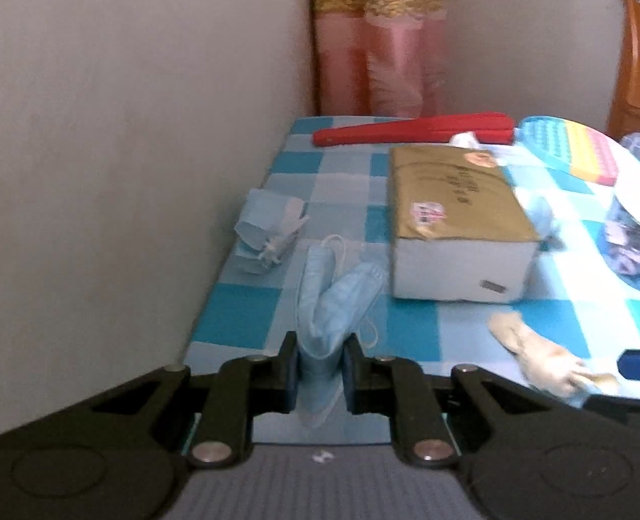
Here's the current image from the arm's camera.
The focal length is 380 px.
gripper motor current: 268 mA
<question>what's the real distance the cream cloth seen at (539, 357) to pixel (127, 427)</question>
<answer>around 8.3 inches</answer>
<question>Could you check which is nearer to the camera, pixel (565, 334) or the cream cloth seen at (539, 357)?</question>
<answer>the cream cloth seen at (539, 357)</answer>
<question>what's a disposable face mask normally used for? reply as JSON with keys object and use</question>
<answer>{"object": "face mask", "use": "covering the nose and mouth to filter droplets and dust"}</answer>
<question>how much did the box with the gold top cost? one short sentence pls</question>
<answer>I can't tell the box's price from a photo.</answer>
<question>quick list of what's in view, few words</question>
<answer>face masks, gold-topped box, red folded object, checked cloth, cream cloth-like item, rainbow-striped item, gripper</answer>
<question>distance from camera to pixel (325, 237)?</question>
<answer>around 12.6 inches</answer>
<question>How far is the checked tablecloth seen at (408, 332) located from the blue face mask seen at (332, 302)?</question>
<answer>around 4.3 inches</answer>
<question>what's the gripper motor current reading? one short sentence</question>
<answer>The gripper motor current is 268 mA.</answer>
